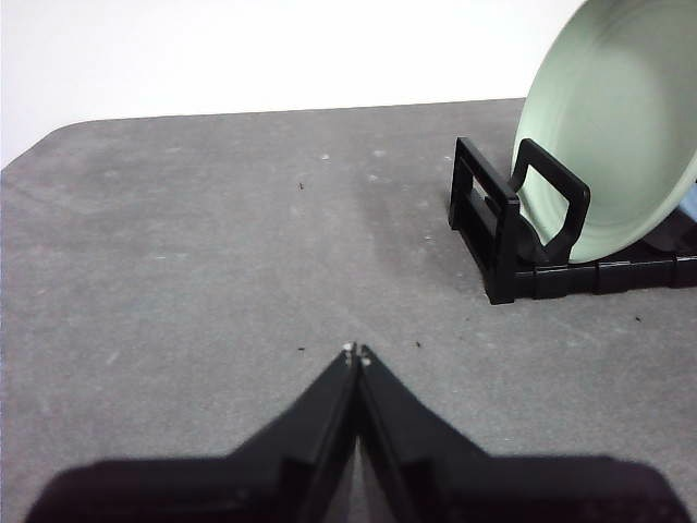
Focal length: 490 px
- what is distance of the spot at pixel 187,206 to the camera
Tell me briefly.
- Maybe 47.0 cm.
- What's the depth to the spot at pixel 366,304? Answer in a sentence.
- I'd estimate 34.0 cm.
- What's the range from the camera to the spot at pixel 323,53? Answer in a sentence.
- It's roughly 69.4 cm from the lens.
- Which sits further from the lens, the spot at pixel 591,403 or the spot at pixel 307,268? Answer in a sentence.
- The more distant is the spot at pixel 307,268.
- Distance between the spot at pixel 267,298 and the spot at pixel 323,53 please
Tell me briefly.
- Looks like 46.9 cm.
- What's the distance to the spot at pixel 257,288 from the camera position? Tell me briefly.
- Somewhere near 35.9 cm.
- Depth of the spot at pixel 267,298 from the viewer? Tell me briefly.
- Close to 34.9 cm.
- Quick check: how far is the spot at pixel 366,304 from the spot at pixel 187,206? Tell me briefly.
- Approximately 22.7 cm.
